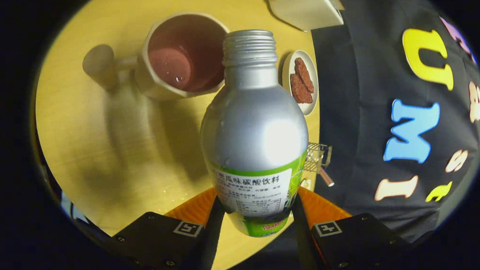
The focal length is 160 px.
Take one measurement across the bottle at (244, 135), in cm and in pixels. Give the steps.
Real size ≈ 5.9 cm
Endpoints: (202, 151), (303, 114)
Size in pixels = √((303 − 202)² + (151 − 114)²) = 108 px
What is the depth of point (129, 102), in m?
0.151
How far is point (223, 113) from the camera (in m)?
0.073
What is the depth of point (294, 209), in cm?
11.4
